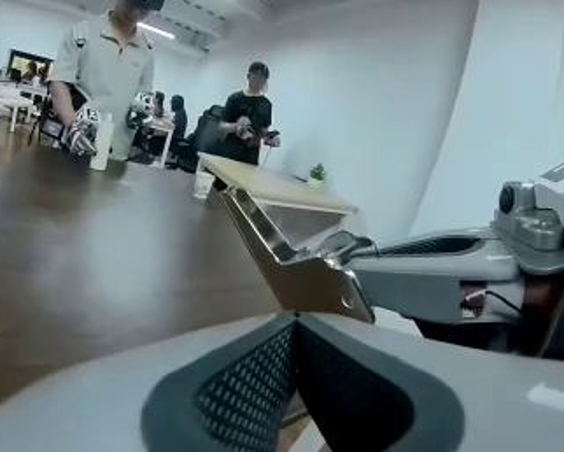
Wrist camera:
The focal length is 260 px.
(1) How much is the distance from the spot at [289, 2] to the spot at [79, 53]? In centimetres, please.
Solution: approximately 307.9 centimetres
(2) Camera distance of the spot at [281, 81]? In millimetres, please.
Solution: approximately 2816 millimetres
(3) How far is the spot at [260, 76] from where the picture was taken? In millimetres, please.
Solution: approximately 2028 millimetres
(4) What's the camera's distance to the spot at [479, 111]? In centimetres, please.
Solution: approximately 113.5 centimetres
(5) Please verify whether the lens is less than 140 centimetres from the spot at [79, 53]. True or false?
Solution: true
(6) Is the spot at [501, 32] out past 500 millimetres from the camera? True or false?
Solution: true
